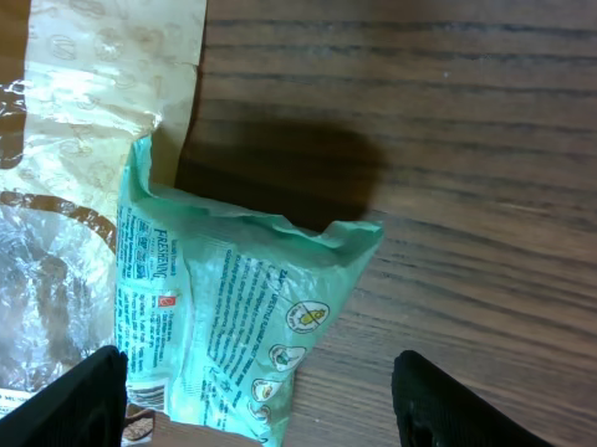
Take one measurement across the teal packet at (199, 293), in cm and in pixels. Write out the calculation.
Actual size ≈ 5.9 cm
Edges: (117, 263), (318, 338)
Apparent size = √((318 - 117)² + (338 - 263)²) = 215 px
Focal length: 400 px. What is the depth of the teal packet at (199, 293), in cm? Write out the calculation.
Depth = focal length · actual size / apparent size = 400 · 5.9 / 215 = 11.0 cm
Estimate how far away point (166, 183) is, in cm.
13.4
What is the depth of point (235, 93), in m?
0.121
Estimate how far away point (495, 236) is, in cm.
12.1
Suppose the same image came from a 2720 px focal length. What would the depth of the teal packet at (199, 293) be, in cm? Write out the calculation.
Depth = focal length · actual size / apparent size = 2720 · 5.9 / 215 = 74.6 cm
